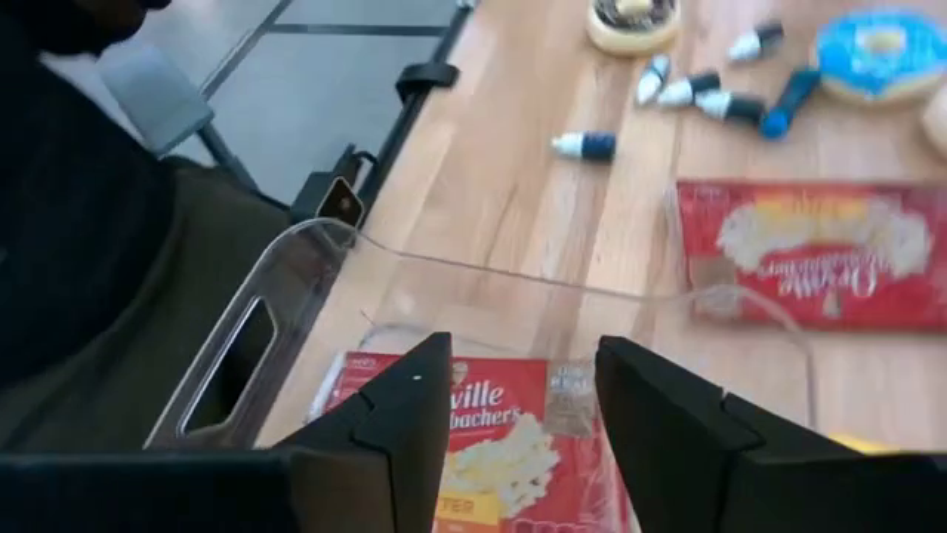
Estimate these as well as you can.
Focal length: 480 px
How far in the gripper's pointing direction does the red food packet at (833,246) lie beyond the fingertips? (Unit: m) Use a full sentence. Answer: The approach-axis offset between the TCP and the red food packet at (833,246) is 0.183 m.
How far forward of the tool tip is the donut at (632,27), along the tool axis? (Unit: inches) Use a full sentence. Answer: Ignoring sideways offset, the donut at (632,27) is ahead of the fingertips along the gripper's pointing direction by 14.5 in.
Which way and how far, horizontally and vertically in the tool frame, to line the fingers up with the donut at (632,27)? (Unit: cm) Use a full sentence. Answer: To line the gripper up with the donut at (632,27) in its own frame, it should move 12.5 cm to the right and 10.8 cm up.
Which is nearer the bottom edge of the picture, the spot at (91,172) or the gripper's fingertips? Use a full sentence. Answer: The gripper's fingertips are closer to the bottom edge than the spot at (91,172).
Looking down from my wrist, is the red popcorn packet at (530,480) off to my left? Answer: No.
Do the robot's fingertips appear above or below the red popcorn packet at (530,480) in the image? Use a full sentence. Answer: In the image, the robot's fingertips are above the red popcorn packet at (530,480).
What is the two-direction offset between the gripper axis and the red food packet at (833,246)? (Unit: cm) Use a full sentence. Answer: Aligning the claw with the red food packet at (833,246) in the gripper's own frame takes 20.9 cm to the right and 3.3 cm down.
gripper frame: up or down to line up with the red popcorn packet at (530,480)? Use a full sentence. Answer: In gripper coordinates, pointing straight at the red popcorn packet at (530,480) requires the gripper to move down.
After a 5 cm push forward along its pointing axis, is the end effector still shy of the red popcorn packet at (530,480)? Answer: Yes.
